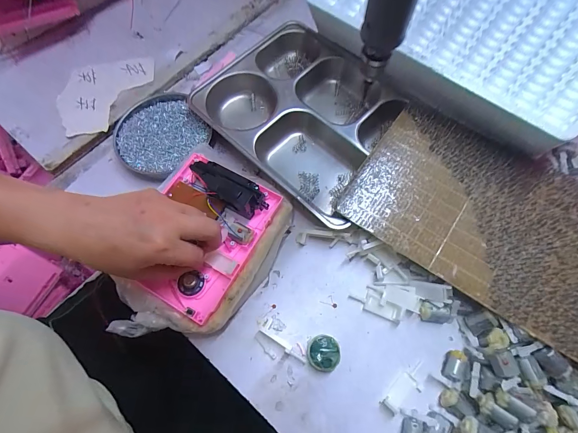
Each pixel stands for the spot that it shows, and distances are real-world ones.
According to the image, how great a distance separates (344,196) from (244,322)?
0.183m

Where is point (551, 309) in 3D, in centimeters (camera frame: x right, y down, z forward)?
(25.4, 9.0, 29.0)

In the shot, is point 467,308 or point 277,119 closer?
point 467,308

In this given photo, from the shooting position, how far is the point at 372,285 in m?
0.344

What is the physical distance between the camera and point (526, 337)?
11.51 inches

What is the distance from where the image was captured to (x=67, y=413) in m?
0.212

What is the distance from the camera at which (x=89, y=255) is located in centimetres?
25.4

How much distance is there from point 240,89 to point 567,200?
43.3 centimetres

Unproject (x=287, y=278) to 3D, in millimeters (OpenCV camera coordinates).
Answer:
(-1, 74, 357)

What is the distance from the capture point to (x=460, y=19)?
0.351 metres

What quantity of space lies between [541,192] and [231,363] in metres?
0.393

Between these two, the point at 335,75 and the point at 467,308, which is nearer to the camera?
the point at 467,308

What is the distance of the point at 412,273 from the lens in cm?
34.4

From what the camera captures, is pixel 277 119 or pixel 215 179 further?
pixel 277 119

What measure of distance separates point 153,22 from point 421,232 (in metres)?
0.560

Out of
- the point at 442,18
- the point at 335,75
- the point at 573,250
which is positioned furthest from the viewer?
the point at 335,75

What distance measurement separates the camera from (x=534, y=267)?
30.6 centimetres

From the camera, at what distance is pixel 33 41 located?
20.51 inches

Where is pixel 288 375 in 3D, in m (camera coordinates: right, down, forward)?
(-0.001, 0.166, 0.314)

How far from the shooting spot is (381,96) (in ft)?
1.336

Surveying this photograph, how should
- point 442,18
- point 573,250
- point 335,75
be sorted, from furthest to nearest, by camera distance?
1. point 335,75
2. point 442,18
3. point 573,250

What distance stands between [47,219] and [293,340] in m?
0.260

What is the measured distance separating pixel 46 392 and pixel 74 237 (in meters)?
0.114
